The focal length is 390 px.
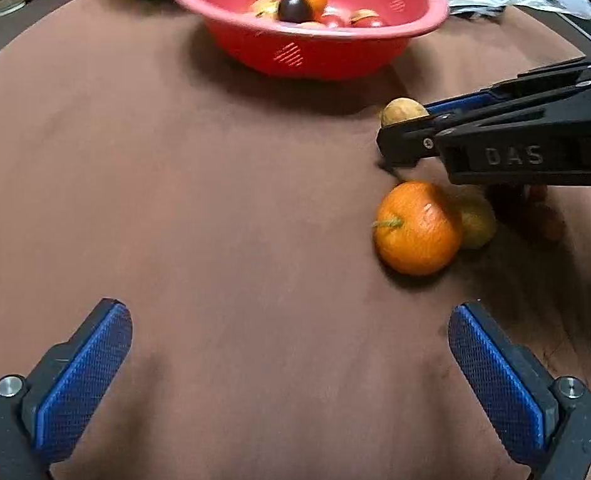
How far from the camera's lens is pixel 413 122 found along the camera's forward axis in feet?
0.55

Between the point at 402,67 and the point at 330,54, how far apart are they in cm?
8.8

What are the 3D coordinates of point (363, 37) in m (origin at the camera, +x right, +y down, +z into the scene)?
(0.036, -0.103, 0.177)

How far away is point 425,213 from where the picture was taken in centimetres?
14.9

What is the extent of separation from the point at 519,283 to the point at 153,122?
222 millimetres

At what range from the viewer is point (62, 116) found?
0.703 feet

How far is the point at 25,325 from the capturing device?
0.462ft

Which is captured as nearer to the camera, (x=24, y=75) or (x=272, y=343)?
(x=272, y=343)

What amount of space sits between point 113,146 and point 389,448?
207 millimetres

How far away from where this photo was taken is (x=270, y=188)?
191 mm

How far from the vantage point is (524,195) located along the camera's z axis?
7.18 inches

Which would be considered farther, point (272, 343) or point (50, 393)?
point (272, 343)

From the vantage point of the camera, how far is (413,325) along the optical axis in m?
0.16

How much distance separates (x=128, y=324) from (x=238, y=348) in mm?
49

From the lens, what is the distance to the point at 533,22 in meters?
0.36

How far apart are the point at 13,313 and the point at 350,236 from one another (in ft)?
0.54

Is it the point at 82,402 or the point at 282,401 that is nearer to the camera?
the point at 82,402

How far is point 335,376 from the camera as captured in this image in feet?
0.47

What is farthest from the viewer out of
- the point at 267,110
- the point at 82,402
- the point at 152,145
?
the point at 267,110

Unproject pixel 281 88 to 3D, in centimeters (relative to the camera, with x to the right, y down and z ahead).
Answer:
(-0.9, -9.8, 23.6)

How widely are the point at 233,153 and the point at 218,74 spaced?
3.09 inches

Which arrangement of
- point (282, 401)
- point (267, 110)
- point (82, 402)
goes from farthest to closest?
1. point (267, 110)
2. point (282, 401)
3. point (82, 402)

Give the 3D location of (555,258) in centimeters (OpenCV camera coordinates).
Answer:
(14.2, 1.4, 17.6)
